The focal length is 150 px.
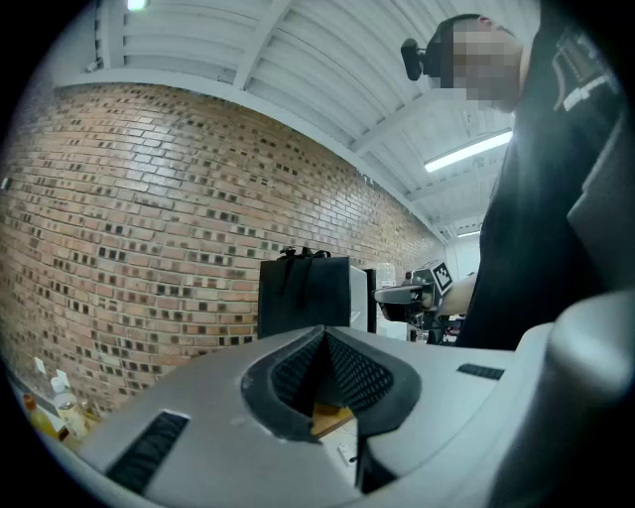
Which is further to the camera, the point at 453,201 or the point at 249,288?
the point at 453,201

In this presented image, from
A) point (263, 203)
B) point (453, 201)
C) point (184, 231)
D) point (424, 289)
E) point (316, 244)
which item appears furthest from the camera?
point (453, 201)

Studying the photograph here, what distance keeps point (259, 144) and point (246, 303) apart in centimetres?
110.6

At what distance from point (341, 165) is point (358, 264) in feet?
3.53

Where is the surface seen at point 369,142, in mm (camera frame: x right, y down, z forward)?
(606, -1338, 1547)

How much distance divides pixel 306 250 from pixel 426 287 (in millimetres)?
410

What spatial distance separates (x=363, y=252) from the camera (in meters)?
1.46

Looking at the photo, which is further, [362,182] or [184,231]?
[362,182]

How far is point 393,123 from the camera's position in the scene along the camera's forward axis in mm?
1264

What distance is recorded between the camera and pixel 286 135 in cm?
109.2

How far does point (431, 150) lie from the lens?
1.63 m

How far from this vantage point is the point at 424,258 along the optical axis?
2.78 m

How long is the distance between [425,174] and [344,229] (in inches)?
86.71

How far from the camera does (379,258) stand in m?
1.62

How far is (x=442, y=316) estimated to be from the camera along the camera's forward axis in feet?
0.90

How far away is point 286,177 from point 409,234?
89.28 inches

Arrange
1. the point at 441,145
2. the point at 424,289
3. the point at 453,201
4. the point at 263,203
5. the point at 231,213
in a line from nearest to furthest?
the point at 424,289 → the point at 231,213 → the point at 263,203 → the point at 441,145 → the point at 453,201

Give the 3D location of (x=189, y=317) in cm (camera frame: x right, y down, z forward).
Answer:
(-65.6, 33.1, 56.8)

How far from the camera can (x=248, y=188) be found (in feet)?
2.81

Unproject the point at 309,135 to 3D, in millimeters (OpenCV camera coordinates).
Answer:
(-110, -1144, 1255)

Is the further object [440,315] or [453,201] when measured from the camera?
[453,201]

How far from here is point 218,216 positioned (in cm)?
73.2

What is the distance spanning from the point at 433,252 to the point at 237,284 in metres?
4.39
